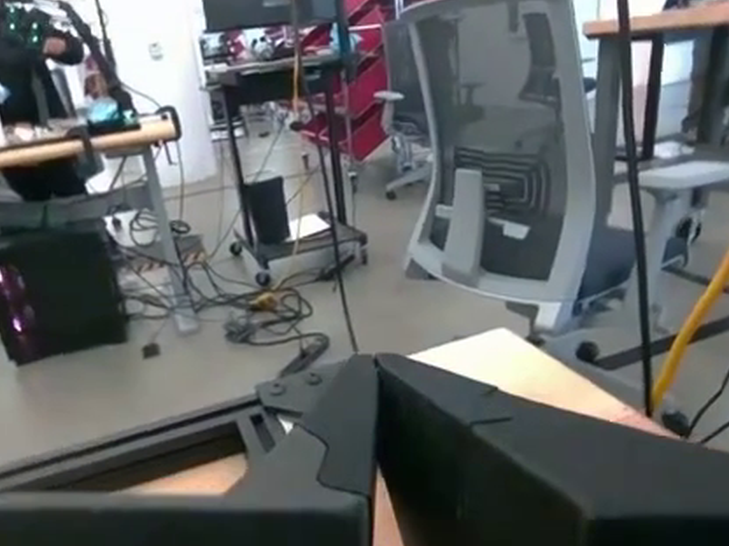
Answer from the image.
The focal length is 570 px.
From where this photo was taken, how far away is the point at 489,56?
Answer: About 122.9 cm.
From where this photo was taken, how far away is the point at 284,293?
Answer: About 259.7 cm.
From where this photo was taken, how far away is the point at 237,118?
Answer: About 263.8 cm.
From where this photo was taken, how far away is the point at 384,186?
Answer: About 413.4 cm.
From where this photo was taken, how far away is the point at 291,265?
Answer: About 282.0 cm.
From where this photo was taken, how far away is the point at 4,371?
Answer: About 213.0 cm.
